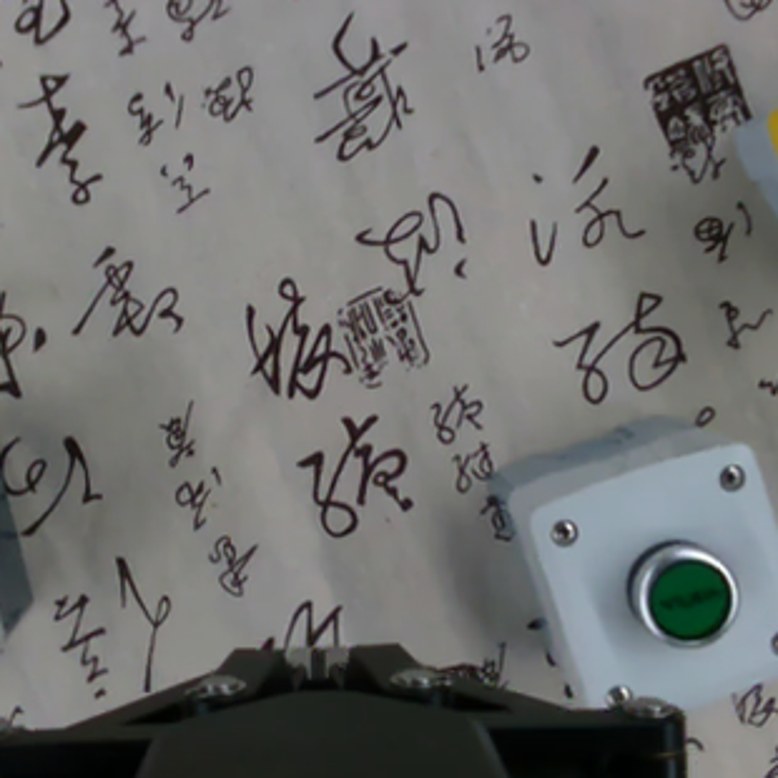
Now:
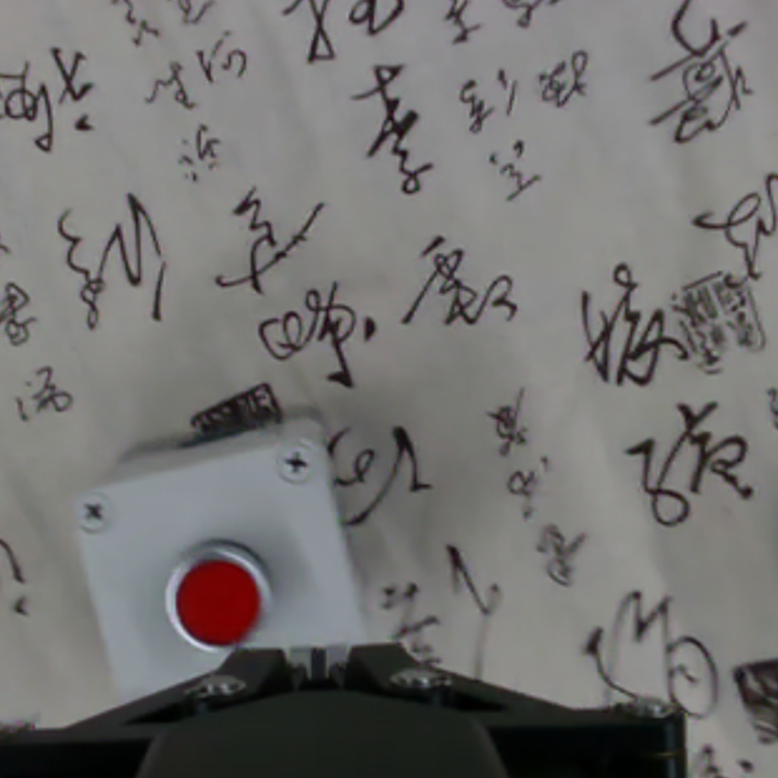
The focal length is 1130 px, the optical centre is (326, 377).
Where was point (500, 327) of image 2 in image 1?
[168, 339]
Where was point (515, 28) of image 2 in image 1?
[180, 42]
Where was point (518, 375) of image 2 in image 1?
[187, 387]
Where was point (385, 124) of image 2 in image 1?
[52, 134]
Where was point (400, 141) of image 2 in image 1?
[68, 152]
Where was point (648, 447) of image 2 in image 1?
[318, 460]
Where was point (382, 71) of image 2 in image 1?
[48, 81]
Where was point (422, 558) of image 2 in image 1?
[93, 569]
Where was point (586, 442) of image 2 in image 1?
[257, 454]
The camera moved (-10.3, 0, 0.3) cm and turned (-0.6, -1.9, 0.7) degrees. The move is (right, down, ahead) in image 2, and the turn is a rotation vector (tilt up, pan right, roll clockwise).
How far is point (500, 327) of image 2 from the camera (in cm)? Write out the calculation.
Same point in image 1: (168, 339)
Lens distortion: small
Without the rotation = (168, 339) rotated by (0.6, 1.9, -0.7) degrees = (205, 329)
Parallax in x = 205 - 500 = -295 px
Pixels from centre = 205 - 326 = -121 px
Depth = (focal length * move right - pixels from centre * move ahead) / parallax = (1130 * (-10.3) - (-121) * 0.3) / (-295) = (-11639 - (-36.3)) / (-295) = -11602.7 / (-295) = 39.3 cm
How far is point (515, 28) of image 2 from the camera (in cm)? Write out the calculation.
Same point in image 1: (180, 42)
Lens distortion: small
Without the rotation = (180, 42) rotated by (0.6, 1.9, -0.7) degrees = (213, 32)
Parallax in x = 213 - 515 = -302 px
Pixels from centre = 213 - 326 = -113 px
Depth = (focal length * move right - pixels from centre * move ahead) / parallax = (1130 * (-10.3) - (-113) * 0.3) / (-302) = (-11639 - (-33.9)) / (-302) = -11605.1 / (-302) = 38.4 cm
